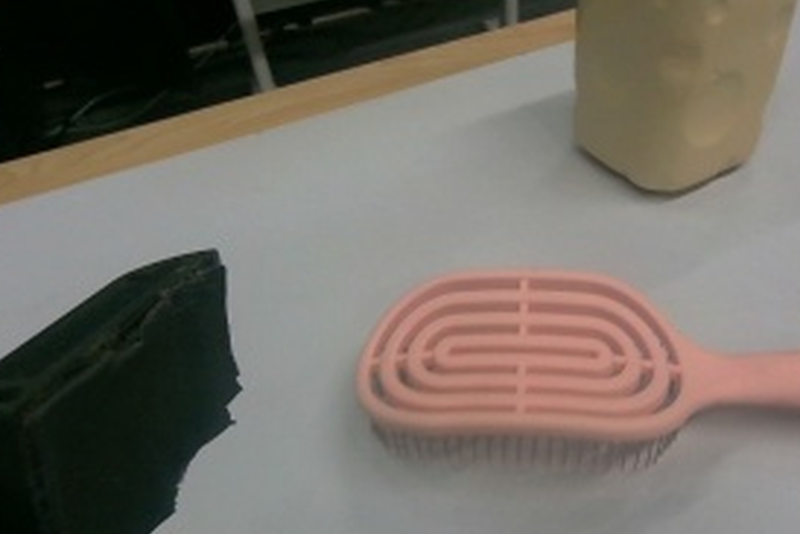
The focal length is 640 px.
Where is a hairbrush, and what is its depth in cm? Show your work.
Location: (527, 366)
Opposite edges: (604, 278), (604, 468)
Span in the image = 468 - 278 = 190 px
Actual span: about 6.9 cm
Distance from the camera = focal length * actual span / span in the image = 640 * 6.9 / 190 = 23.2 cm
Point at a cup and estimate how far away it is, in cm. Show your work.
Location: (643, 36)
Opposite edges: (579, 31), (775, 80)
Span in the image = sqrt((775 - 579)^2 + (80 - 31)^2) = 202 px
Actual span: about 9.8 cm
Distance from the camera = focal length * actual span / span in the image = 640 * 9.8 / 202 = 31.0 cm
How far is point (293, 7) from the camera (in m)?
1.641
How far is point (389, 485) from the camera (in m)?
0.221
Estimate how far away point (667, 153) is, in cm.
31.1
